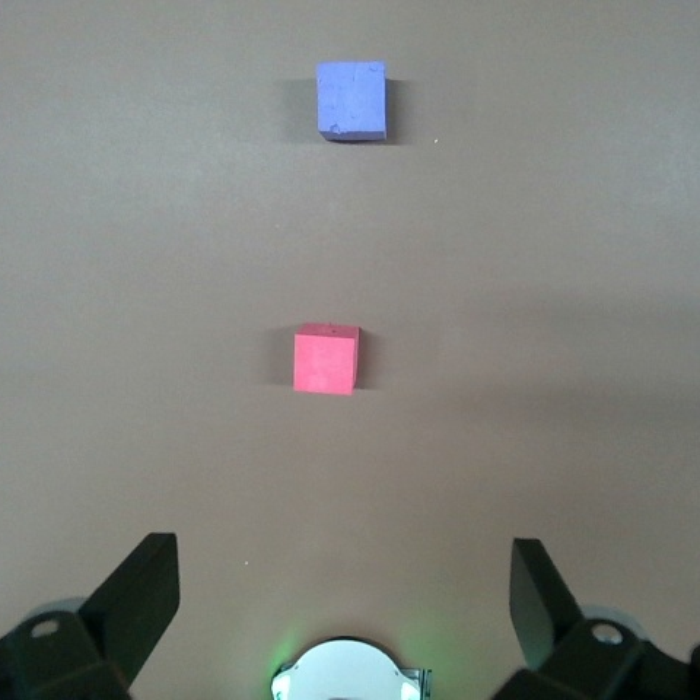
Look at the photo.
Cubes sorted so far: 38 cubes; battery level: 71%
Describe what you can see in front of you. I see two cubes, one blue and one pink, set apart from each other. Two black gripper fingers show at the lower corners, with a white rounded part between them. A faint green glow appears near the white part.
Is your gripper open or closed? My gripper is open.
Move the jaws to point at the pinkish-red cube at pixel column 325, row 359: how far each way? Left 4.5 cm, up 2.4 cm
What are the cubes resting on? A plain greyish-brown surface
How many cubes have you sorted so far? I have sorted 38 cubes so far.
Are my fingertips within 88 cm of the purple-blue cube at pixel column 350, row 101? Yep
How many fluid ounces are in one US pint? 16 fluid ounces
